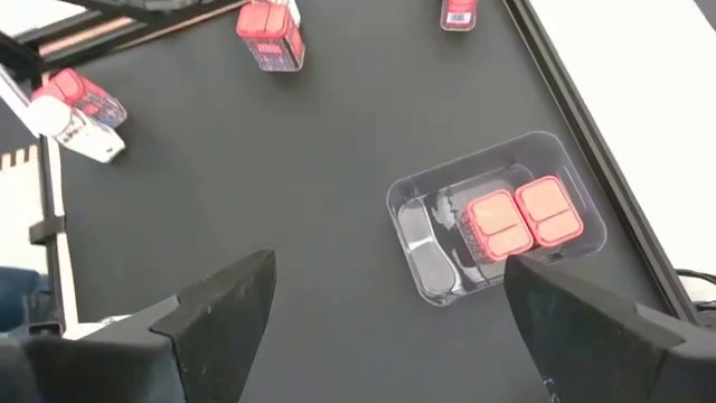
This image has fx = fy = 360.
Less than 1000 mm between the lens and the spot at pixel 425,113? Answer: yep
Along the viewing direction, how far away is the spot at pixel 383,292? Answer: about 446 mm
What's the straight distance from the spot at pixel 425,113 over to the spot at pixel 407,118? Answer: about 25 mm
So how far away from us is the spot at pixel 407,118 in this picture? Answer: about 494 mm
